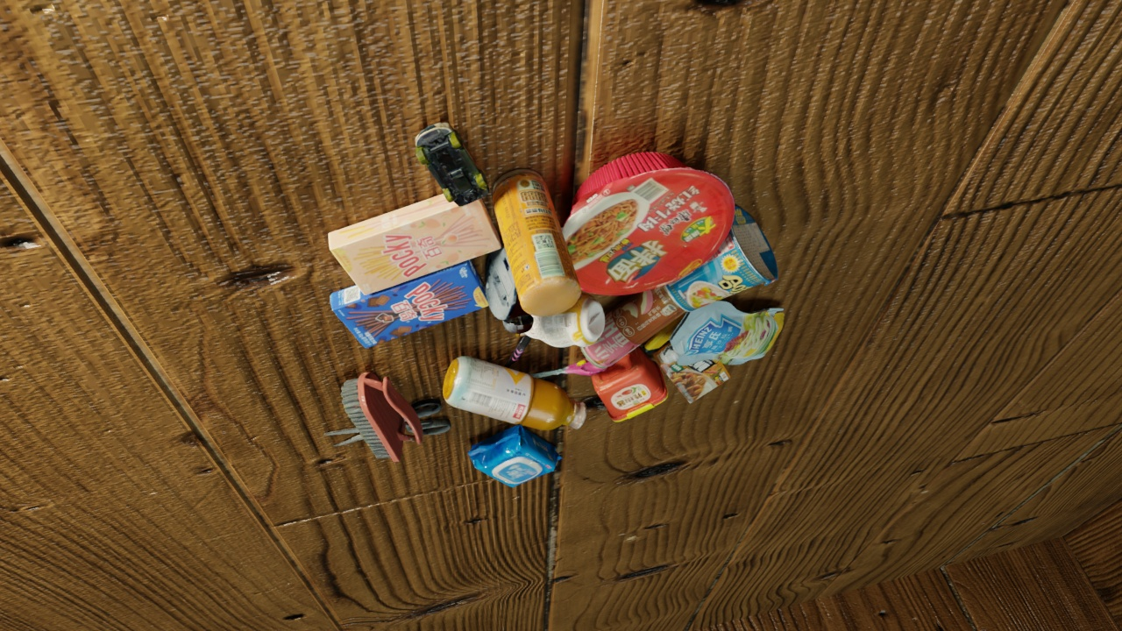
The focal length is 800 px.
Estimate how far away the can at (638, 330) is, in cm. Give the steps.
Edges: (584, 357), (671, 296)
Actual span ≈ 13.4 cm
Span in pixels = sqrt((671 - 584)^2 + (357 - 296)^2) = 106 px
Distance = focal length * actual span / span in pixels = 800 * 13.4 / 106 = 101.1 cm
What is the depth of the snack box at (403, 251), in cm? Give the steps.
Edges: (340, 265), (488, 214)
Actual span ≈ 16.0 cm
Span in pixels = sqrt((488 - 340)^2 + (265 - 214)^2) = 157 px
Distance = focal length * actual span / span in pixels = 800 * 16.0 / 157 = 81.5 cm
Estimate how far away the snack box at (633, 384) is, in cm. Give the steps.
Edges: (603, 403), (660, 369)
Actual span ≈ 9.2 cm
Span in pixels = sqrt((660 - 603)^2 + (403 - 369)^2) = 66 px
Distance = focal length * actual span / span in pixels = 800 * 9.2 / 66 = 111.5 cm
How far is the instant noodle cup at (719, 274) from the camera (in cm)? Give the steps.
Edges: (758, 225), (684, 310)
Actual span ≈ 13.1 cm
Span in pixels = sqrt((758 - 684)^2 + (310 - 225)^2) = 113 px
Distance = focal length * actual span / span in pixels = 800 * 13.1 / 113 = 92.7 cm
